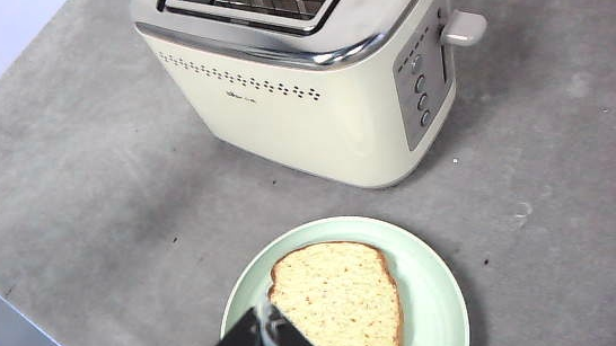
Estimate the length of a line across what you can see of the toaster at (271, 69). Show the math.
Real size: about 25.2 cm
Endpoints: (167, 69), (454, 69)
Size in pixels = 454 - 167 = 287 px
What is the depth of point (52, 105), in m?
0.738
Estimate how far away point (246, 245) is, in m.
0.508
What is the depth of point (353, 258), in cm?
43.5
